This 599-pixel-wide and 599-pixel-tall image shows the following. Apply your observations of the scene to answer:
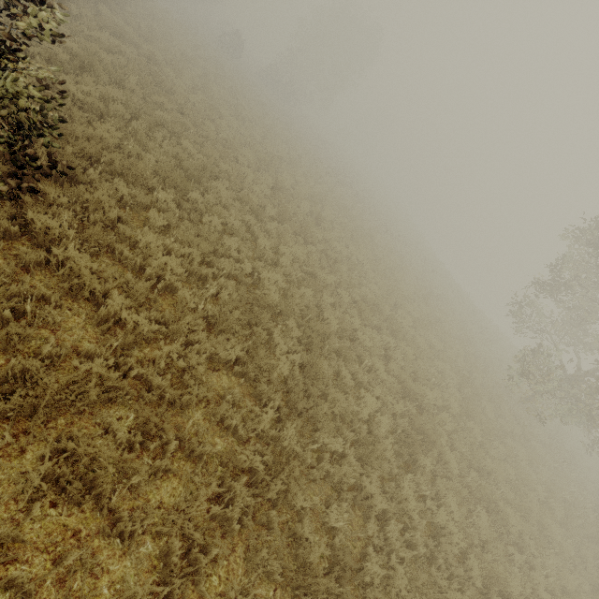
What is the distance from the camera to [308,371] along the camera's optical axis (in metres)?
6.46

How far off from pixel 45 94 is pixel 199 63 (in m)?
19.8

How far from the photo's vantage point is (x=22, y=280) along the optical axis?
13.2 feet

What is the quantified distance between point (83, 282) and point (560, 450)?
67.2 ft

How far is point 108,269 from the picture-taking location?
5.19 metres

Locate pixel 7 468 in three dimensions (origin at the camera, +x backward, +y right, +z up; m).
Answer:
(-2.94, -2.87, -1.66)

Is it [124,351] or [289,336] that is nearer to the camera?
[124,351]

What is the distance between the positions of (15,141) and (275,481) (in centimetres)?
584

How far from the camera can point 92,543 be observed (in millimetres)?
2986

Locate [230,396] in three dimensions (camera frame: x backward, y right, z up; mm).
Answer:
(-4742, -1089, -1534)

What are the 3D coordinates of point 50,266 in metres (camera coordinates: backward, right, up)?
(-4.56, -3.80, 0.51)

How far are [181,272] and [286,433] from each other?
11.8 ft

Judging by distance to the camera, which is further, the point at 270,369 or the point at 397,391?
the point at 397,391

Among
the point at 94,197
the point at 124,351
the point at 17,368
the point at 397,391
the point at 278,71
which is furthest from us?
the point at 278,71

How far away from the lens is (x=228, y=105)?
57.5 ft

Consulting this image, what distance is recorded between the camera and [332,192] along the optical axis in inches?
829

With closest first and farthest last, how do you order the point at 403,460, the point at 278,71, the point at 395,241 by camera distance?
1. the point at 403,460
2. the point at 395,241
3. the point at 278,71

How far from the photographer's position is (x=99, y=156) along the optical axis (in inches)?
256

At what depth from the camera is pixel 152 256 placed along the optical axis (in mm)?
5699

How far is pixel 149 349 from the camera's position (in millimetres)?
4746

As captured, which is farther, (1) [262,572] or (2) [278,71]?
(2) [278,71]

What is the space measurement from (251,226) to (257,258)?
1495 millimetres
